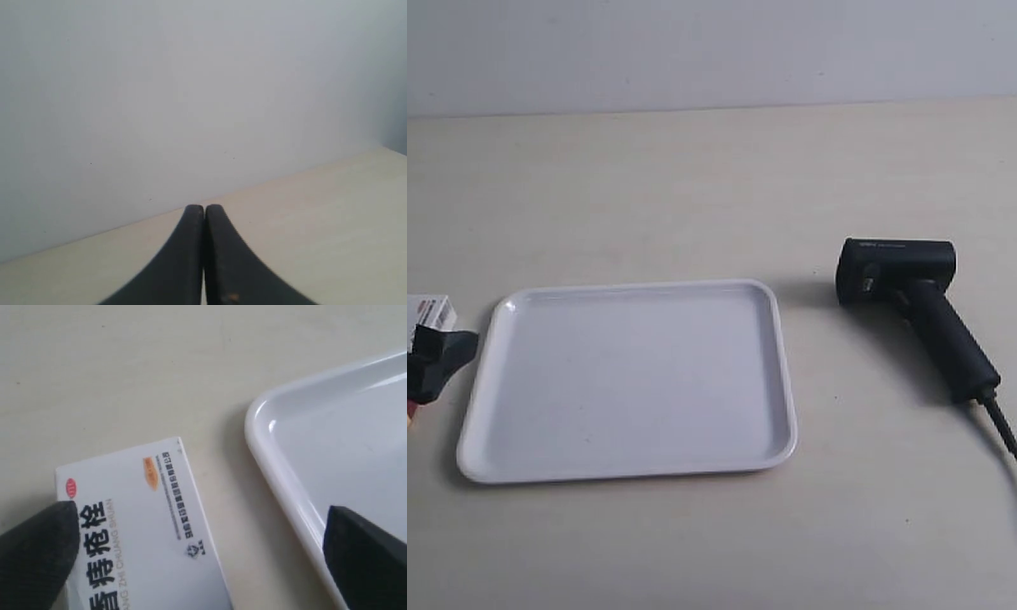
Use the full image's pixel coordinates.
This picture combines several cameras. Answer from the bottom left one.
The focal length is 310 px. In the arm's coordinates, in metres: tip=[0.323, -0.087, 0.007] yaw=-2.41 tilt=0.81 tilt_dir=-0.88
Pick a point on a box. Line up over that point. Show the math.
Box: at (140, 520)
Where the gripper would land: (202, 540)
Gap right in the image ≈ -0.026 m
Gap up in the image ≈ 0.001 m
Image right, in the arm's axes = (cos(yaw), sin(yaw)) = (cos(-2.41), sin(-2.41)) = (-0.744, -0.668)
Image up, in the arm's axes = (-sin(yaw), cos(yaw)) = (0.668, -0.744)
Move = gap right × image right + gap up × image up = -0.026 × (-0.744, -0.668) + 0.001 × (0.668, -0.744) = (0.020, 0.017) m
New position = tip + move = (0.323, -0.087) + (0.020, 0.017) = (0.343, -0.070) m
Length of the move = √(0.020² + 0.017²) = 0.026 m
Lined up before moving (within 0.02 m)? 0.026 ≥ 0.02, so no
